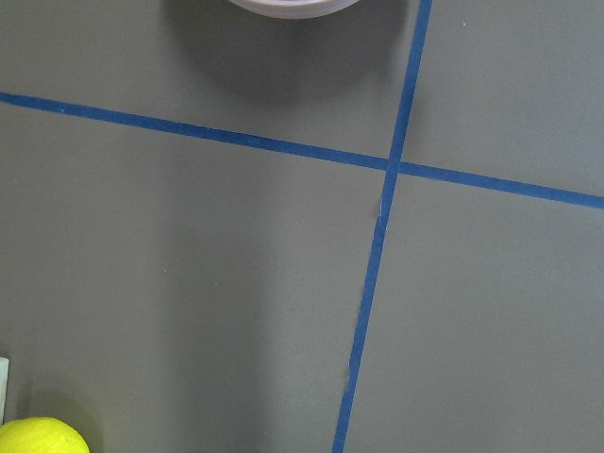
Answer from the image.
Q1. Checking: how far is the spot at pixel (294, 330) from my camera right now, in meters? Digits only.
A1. 0.383

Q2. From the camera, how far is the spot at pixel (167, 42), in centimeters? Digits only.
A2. 36.7

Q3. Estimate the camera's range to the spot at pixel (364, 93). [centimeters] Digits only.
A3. 36.6

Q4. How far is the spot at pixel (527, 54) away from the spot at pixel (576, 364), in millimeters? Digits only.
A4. 269

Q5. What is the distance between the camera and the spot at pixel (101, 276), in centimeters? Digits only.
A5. 38.4

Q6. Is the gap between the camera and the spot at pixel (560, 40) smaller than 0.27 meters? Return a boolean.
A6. False

